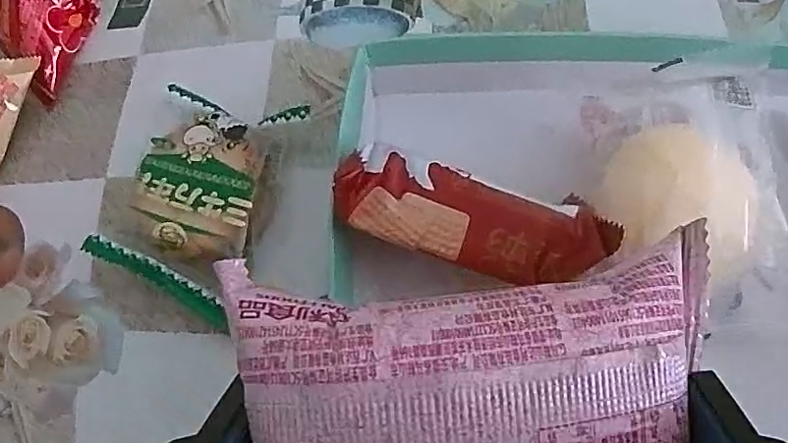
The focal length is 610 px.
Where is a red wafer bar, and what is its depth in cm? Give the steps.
Position in the image: (477, 228)
Endpoints: (460, 267), (485, 183)
Apparent size = √((485 - 460)² + (267 - 183)²) = 88 px
True size ≈ 2.3 cm
Distance = focal length · true size / apparent size = 610 · 2.3 / 88 = 15.9 cm
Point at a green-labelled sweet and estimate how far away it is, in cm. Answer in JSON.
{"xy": [197, 198], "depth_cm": 18.5}
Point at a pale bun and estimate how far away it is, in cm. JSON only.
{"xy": [678, 189], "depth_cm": 16.8}
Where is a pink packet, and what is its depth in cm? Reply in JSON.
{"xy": [467, 410], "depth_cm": 9.2}
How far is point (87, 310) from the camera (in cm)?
18.8
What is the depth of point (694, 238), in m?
0.11
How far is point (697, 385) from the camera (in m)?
0.10
